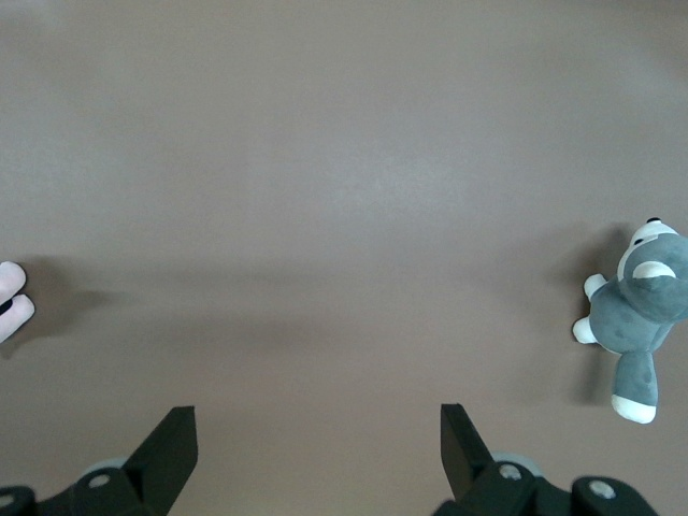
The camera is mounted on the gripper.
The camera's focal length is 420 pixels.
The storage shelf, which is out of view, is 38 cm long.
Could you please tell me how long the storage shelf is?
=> The storage shelf is 38 cm long.
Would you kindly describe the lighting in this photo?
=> The lighting is soft and somewhat dim, with a faint glare and blurry shadows on the surface.
distance the grey plush located at (635, 324) and the surface at (352, 420)
In centimeters, please.
=> 43.3
How far does the surface at (154, 217) lie from the point of view of this shot? In centimeters, please.
=> 61.7
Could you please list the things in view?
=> A plush toy, part of a pale pink-and-white object, two gripper fingers and a plain surface
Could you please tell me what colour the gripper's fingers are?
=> Black
I want to know how far the grey plush located at (635, 324) is from the camera. In centimeters, please.
=> 56.5
